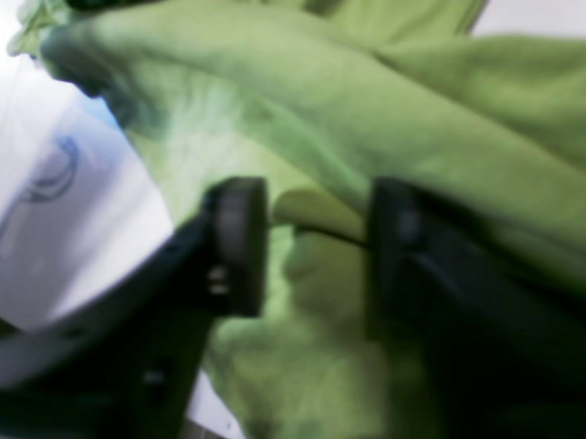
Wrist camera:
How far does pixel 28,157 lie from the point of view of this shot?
Approximately 303mm
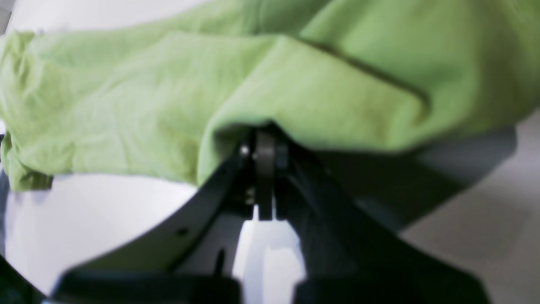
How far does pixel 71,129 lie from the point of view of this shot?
Approximately 245mm
